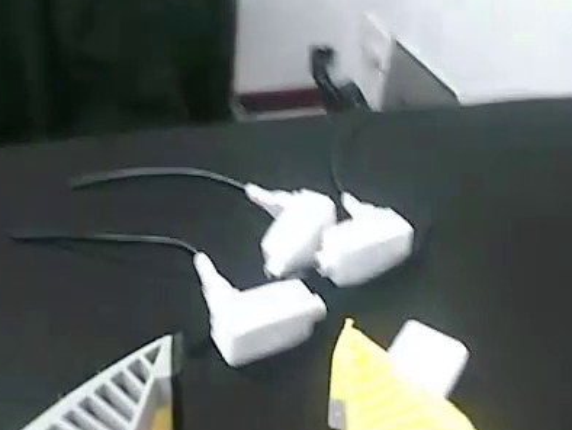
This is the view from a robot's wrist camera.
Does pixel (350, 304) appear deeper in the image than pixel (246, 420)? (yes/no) Yes
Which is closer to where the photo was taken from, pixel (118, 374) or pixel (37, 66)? Pixel (118, 374)
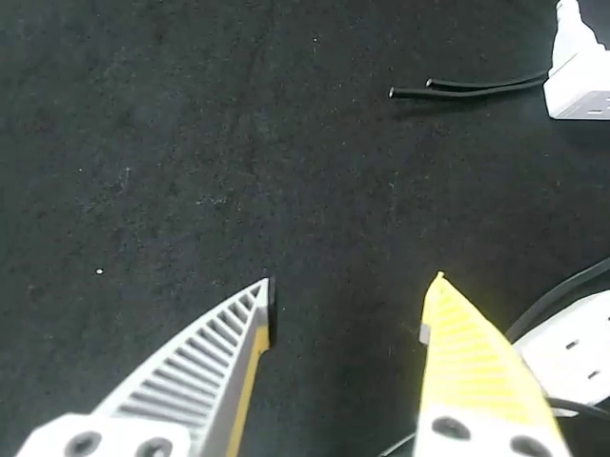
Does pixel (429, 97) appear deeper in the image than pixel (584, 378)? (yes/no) Yes
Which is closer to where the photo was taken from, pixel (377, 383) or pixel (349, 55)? Pixel (377, 383)
